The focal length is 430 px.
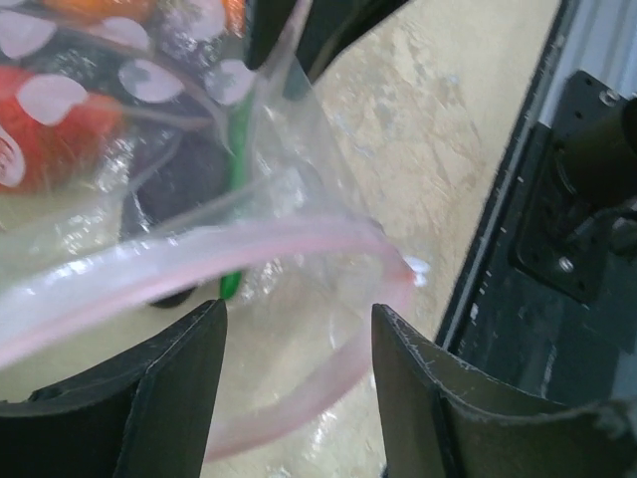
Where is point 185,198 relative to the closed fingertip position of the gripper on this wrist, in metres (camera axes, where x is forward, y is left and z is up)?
(0.043, 0.052, 0.043)

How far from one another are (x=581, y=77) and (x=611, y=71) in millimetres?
52

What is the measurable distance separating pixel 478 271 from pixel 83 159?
0.806 ft

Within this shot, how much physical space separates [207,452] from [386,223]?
17.2 cm

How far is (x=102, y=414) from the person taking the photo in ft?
0.207

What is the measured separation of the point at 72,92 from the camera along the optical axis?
0.174 m

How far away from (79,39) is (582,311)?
34.1cm

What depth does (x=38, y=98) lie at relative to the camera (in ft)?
0.563

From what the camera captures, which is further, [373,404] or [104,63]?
[373,404]

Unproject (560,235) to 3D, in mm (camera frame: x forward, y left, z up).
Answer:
(309, -176, 2)

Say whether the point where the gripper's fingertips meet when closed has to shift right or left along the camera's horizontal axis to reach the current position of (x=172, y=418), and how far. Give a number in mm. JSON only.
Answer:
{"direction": "left", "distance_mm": 25}

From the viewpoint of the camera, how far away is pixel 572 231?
0.311 meters

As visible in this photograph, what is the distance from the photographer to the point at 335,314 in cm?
25.9

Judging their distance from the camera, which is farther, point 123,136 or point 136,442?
point 123,136

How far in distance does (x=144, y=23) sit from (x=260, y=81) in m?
0.060

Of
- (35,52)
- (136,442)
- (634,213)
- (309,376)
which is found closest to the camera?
(136,442)

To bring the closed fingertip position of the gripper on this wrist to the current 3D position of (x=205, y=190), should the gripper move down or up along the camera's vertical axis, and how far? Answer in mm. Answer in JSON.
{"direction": "up", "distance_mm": 47}

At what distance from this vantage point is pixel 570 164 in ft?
1.026

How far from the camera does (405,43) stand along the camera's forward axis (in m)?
0.338

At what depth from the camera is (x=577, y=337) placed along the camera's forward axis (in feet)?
0.960

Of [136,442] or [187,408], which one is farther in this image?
[187,408]

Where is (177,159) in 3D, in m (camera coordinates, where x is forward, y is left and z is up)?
(0.191, 0.063, 0.035)

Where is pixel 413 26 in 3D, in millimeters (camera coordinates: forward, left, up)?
(345, -77, 171)

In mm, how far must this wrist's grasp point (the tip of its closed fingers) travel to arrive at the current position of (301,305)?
107

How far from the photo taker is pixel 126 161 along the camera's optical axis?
19.3cm

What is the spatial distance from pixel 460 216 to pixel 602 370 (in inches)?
5.59

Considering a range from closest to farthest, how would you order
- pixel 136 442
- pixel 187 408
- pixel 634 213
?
pixel 136 442
pixel 187 408
pixel 634 213
